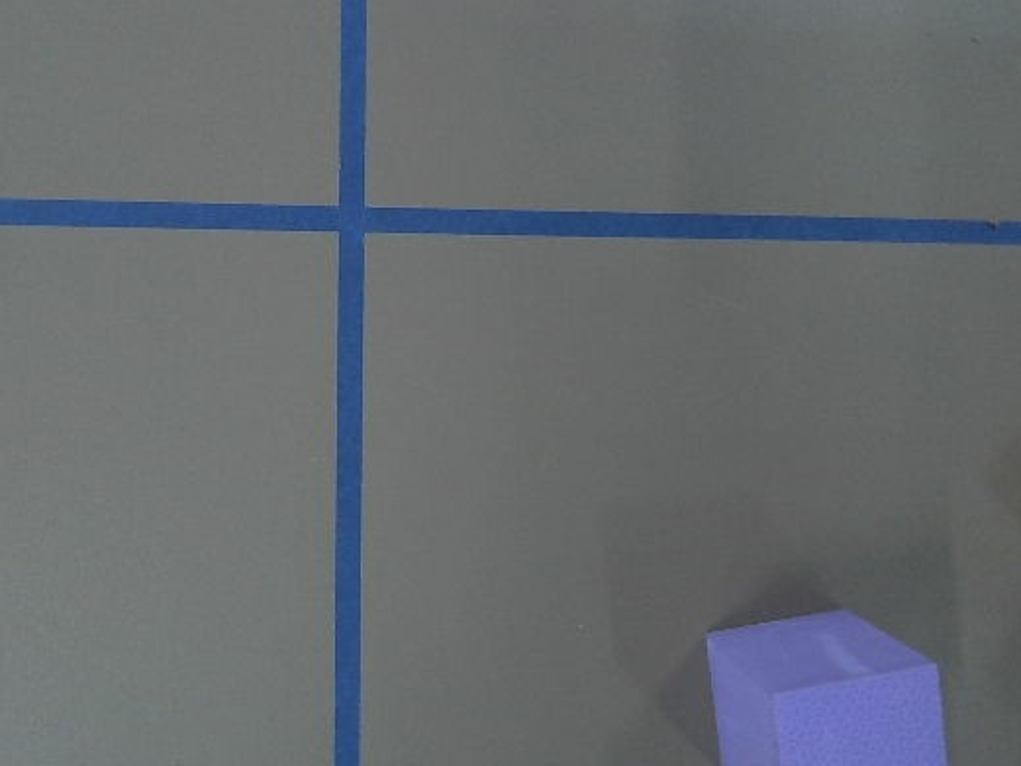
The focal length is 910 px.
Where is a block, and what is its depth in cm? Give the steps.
Location: (829, 710)
Edges: (717, 719), (940, 699)
Apparent span = sqrt((940 - 717)^2 + (719 - 699)^2) = 224 px
Actual span: about 8.0 cm
Depth = focal length * actual span / apparent span = 910 * 8.0 / 224 = 32.5 cm
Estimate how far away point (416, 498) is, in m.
0.359
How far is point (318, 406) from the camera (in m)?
0.355
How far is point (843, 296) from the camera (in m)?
0.373
